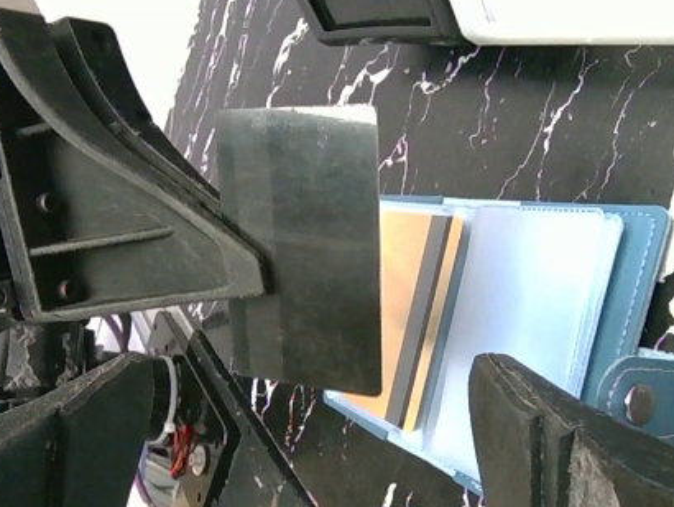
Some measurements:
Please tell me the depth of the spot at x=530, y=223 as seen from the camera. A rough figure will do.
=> 22 centimeters.
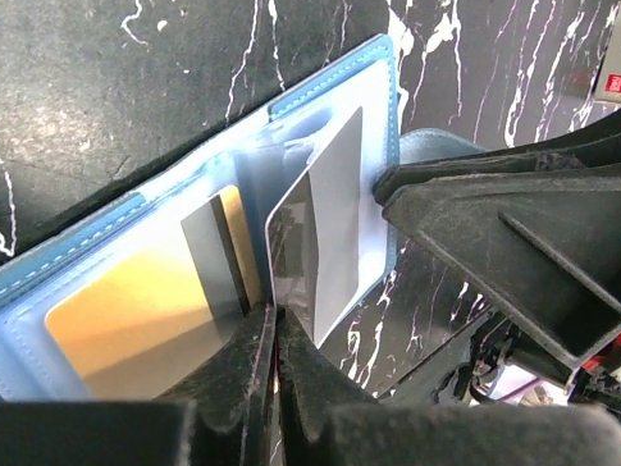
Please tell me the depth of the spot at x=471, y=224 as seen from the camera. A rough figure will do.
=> 16 centimeters.
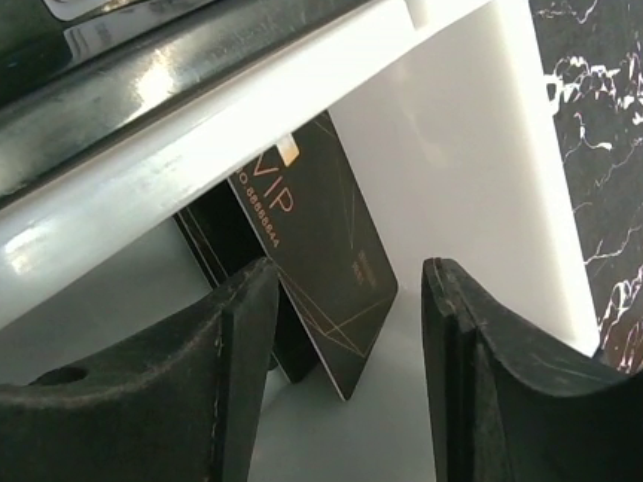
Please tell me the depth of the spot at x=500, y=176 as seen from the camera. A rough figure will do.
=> 14 centimeters.
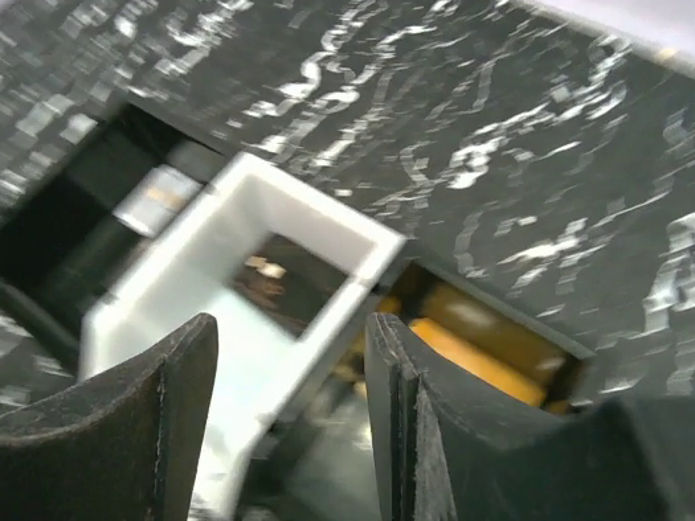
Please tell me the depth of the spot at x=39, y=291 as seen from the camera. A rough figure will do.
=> 38 centimeters.
